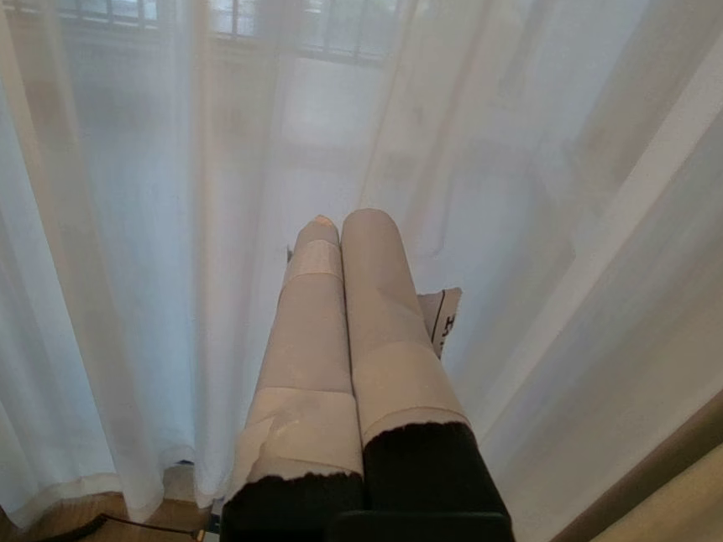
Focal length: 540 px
Q1. Depth to the spot at (666, 304), please. A rough figure will do.
A1. 0.60 m

Q2. Tell me how far it is between the spot at (666, 304) and the spot at (13, 515). A rough figure will do.
A2. 1.07 m

Q3. How far into the scene is the spot at (3, 327), counting from the camera? A rough figure will do.
A3. 0.67 m

Q4. how far apart the spot at (227, 316) and the spot at (3, 327)
A rough figure will do.
A4. 0.31 m

Q5. What's the distance from my viewpoint to the spot at (248, 45)? A rough figure will do.
A5. 0.45 m

